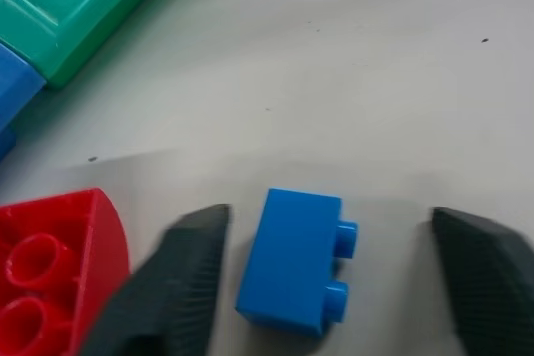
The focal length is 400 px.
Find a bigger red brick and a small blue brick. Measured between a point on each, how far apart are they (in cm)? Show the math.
Bigger red brick: at (39, 298), depth ~ 9.5 cm
Small blue brick: at (293, 261), depth ~ 9.7 cm
Difference across the image ~ 6.3 cm
Depth difference = 9.7 - 9.5 = 0.2 cm
Distance = sqrt(difference across the image**2 + depth difference**2) = sqrt(6.3**2 + 0.2**2) = 6.3 cm
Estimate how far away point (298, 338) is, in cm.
10.1
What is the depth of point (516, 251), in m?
0.07
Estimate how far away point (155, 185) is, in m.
0.13
